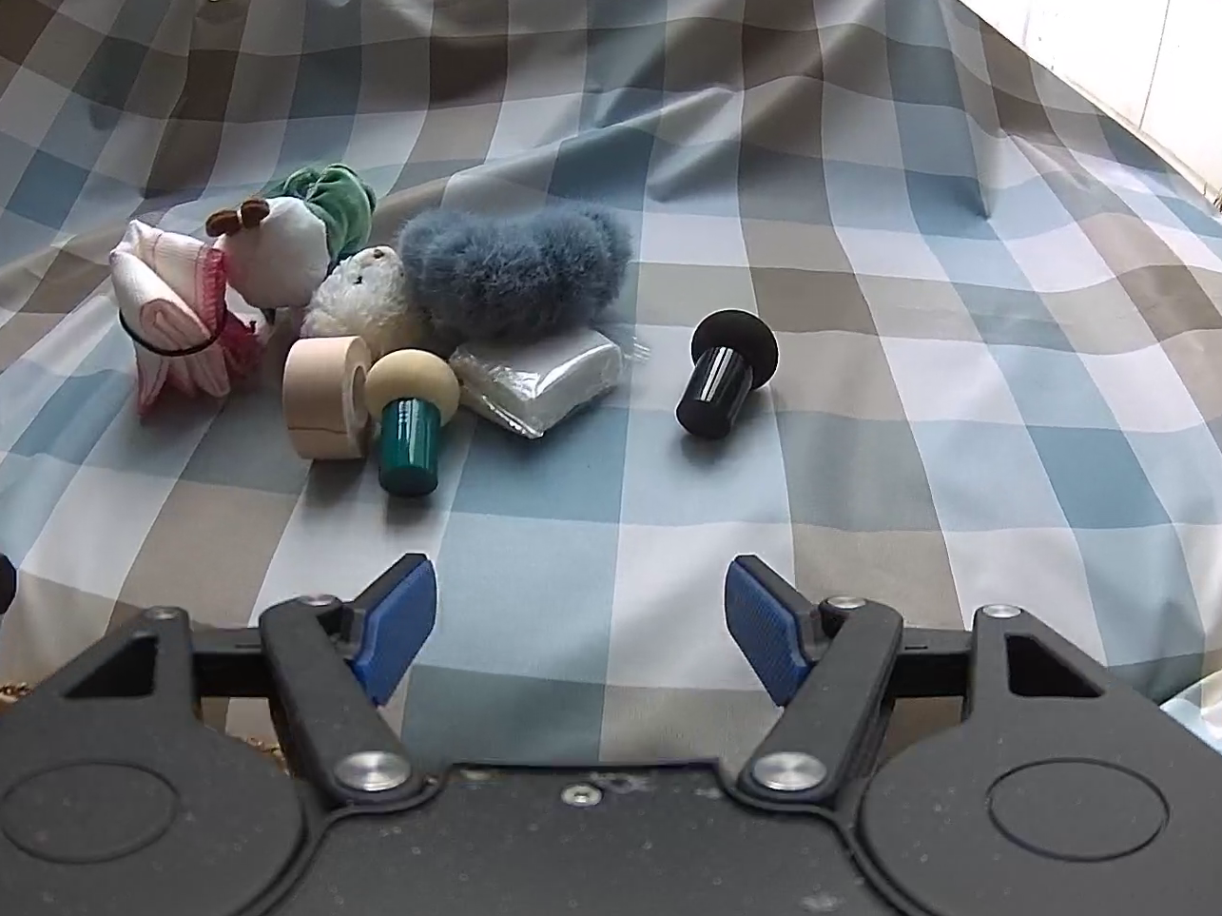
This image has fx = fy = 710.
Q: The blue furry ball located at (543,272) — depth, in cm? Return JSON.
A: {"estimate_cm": 27.6}
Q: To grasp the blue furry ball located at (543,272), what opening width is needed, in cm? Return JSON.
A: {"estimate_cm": 5.3}
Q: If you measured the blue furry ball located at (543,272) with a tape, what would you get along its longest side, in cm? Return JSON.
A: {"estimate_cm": 9.4}
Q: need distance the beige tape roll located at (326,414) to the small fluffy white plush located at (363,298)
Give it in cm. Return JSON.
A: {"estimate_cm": 6.9}
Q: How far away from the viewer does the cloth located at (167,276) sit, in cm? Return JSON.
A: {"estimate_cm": 27.9}
